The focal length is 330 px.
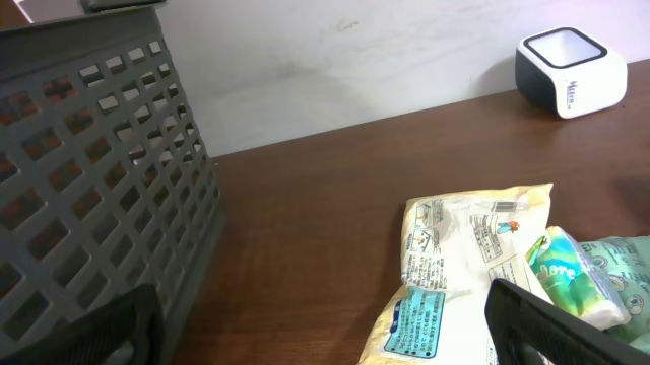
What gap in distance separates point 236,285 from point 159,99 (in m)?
0.219

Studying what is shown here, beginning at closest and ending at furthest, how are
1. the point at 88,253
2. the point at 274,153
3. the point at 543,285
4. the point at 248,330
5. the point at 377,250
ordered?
the point at 543,285
the point at 88,253
the point at 248,330
the point at 377,250
the point at 274,153

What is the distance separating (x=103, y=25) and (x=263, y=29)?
346 mm

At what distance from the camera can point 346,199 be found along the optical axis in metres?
0.455

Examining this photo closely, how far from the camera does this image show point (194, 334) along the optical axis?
334mm

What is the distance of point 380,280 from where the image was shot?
12.71 inches

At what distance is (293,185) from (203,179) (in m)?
0.147

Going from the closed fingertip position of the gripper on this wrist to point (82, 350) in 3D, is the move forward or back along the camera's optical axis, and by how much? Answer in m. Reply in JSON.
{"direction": "back", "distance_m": 0.030}

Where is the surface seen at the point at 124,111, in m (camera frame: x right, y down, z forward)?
(-0.172, -0.062, 0.278)

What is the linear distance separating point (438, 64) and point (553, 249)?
47.5 cm

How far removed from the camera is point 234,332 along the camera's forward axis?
0.322 meters

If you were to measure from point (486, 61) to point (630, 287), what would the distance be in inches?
19.57

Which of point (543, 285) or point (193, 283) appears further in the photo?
point (193, 283)

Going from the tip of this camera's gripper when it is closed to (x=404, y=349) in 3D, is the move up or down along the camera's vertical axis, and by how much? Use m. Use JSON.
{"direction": "down", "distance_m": 0.071}

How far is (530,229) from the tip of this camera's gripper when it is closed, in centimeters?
15.3

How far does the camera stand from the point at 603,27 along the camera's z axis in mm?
519

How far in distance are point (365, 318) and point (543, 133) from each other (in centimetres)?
35.9

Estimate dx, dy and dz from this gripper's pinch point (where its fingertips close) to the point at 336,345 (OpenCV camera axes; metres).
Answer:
(0.009, 0.103, 0.183)

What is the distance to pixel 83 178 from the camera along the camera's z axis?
223mm

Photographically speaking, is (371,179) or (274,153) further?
(274,153)

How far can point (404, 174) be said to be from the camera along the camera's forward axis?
463mm

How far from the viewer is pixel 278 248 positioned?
16.08 inches

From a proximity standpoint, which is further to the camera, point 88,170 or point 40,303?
point 88,170

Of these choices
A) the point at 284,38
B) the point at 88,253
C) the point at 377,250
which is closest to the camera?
the point at 88,253

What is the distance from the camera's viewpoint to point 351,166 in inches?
20.65

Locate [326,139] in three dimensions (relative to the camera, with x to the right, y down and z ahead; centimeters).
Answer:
(-0.1, -8.5, 64.0)

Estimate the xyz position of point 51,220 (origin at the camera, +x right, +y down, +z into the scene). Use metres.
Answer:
(-0.164, 0.022, 0.194)
